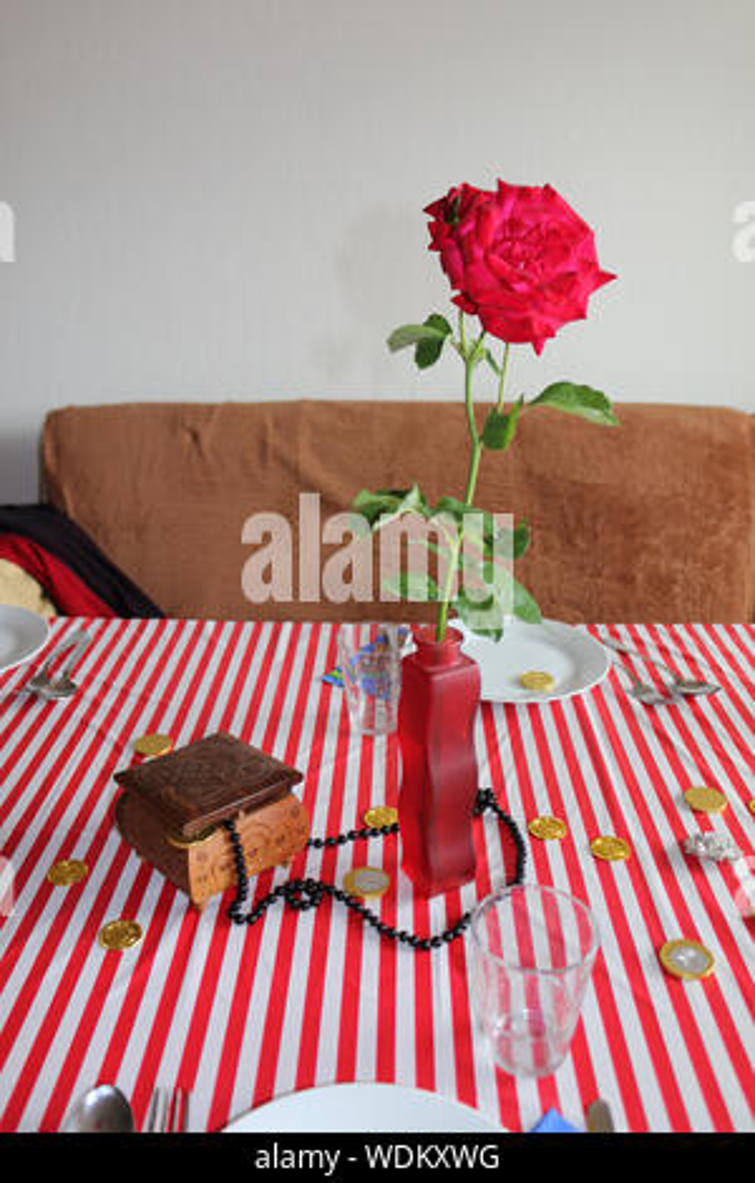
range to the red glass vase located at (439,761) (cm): 99.3
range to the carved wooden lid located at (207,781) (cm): 101.5
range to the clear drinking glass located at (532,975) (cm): 87.8
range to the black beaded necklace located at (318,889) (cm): 100.9
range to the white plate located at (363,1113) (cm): 83.0
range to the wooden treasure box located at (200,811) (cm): 98.3
